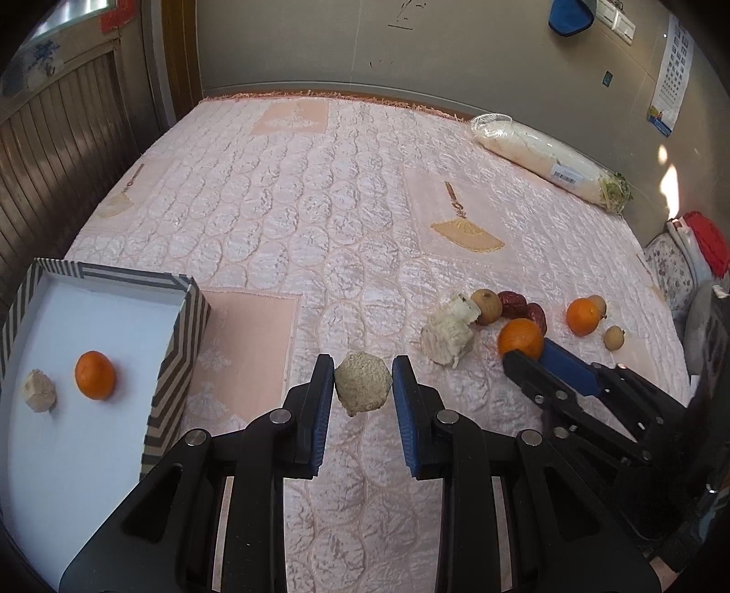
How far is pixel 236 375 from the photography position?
0.497ft

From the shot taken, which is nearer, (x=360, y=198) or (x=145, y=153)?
(x=360, y=198)

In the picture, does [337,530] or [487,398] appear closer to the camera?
[337,530]

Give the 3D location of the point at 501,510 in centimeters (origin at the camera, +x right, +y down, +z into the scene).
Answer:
(7.6, 11.4, 10.5)

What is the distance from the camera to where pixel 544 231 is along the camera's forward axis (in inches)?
10.89

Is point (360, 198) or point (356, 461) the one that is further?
point (360, 198)

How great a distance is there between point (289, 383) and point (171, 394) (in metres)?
0.069

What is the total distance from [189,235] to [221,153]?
0.478ft

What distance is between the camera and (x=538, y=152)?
0.310 meters

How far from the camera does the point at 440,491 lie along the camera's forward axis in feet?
0.424

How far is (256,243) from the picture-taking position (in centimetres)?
20.7

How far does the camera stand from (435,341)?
164 mm

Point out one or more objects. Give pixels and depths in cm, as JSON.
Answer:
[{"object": "pale rough chunk", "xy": [362, 382], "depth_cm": 11.7}, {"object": "striped box", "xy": [175, 346], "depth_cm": 12.4}]

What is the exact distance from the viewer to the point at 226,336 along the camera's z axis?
163mm

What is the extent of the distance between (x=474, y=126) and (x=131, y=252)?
0.459 metres

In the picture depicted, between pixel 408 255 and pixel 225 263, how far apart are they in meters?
0.142

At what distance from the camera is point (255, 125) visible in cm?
32.2

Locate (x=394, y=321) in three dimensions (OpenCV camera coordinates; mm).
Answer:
(22, 16, 186)
